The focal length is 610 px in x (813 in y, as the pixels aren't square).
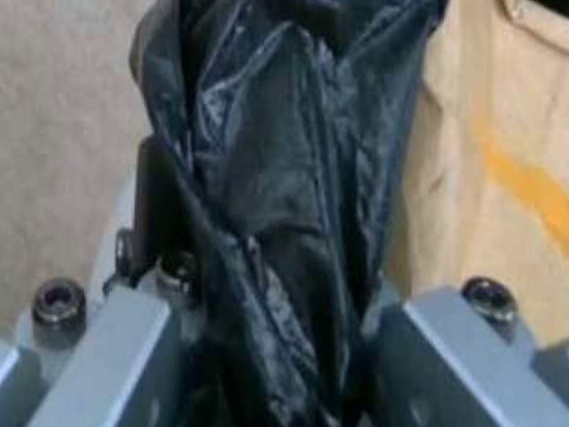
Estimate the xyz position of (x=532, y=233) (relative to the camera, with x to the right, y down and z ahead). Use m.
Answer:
(0.055, 0.003, 0.152)

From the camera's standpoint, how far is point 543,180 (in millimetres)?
155

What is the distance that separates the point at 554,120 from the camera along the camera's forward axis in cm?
15.8

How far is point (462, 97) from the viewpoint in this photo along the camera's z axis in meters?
0.143

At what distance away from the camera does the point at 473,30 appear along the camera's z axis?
149 mm

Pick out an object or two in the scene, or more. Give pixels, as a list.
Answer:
- black bag (312, 88)

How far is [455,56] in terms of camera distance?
0.144 meters

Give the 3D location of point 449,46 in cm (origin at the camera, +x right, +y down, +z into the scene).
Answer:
(3.7, -2.9, 14.4)

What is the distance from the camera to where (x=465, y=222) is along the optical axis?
0.464 feet

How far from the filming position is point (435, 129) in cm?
14.1

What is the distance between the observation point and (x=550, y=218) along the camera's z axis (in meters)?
0.154
